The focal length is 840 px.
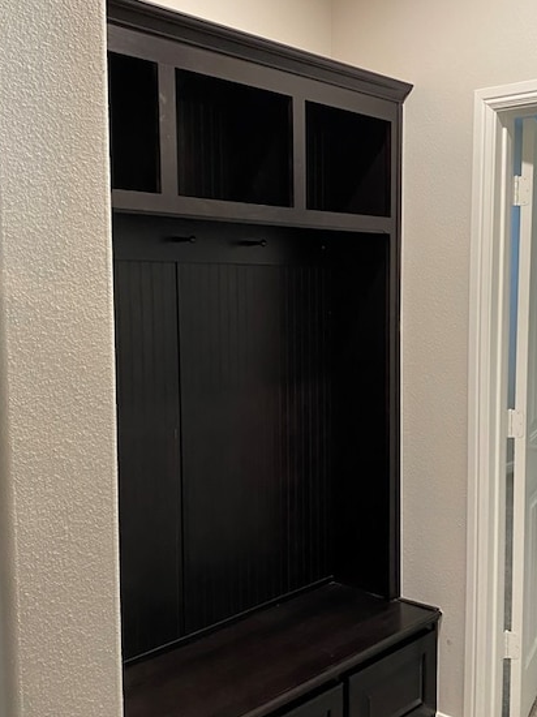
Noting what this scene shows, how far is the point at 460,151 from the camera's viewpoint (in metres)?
2.74

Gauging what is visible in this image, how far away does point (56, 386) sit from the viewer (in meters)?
1.24

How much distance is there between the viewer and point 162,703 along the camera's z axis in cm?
230

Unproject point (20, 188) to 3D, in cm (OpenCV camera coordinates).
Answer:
(-34, -23, 118)

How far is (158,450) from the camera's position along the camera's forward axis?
2539 mm

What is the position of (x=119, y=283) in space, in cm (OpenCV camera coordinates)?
(-42, -21, 240)

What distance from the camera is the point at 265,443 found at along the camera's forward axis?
9.39 ft

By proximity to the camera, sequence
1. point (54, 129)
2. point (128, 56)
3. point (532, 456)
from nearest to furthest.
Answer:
point (54, 129) < point (128, 56) < point (532, 456)

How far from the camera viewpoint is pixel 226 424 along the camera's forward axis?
273cm

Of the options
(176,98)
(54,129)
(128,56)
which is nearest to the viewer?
(54,129)

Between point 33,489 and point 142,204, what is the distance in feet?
3.52

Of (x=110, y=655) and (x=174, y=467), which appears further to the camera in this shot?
(x=174, y=467)

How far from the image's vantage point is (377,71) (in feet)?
9.65

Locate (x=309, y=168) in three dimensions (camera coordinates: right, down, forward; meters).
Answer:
(0.14, -0.66, 2.93)

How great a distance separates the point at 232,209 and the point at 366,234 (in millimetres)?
699

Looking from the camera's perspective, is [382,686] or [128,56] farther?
[382,686]

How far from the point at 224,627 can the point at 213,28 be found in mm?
1835

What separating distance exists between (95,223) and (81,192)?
0.16ft

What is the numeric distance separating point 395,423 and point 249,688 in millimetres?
1045

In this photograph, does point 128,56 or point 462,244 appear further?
point 462,244

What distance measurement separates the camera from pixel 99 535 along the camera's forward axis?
131 centimetres

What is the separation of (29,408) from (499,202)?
1.94 metres

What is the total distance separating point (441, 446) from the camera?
9.42ft
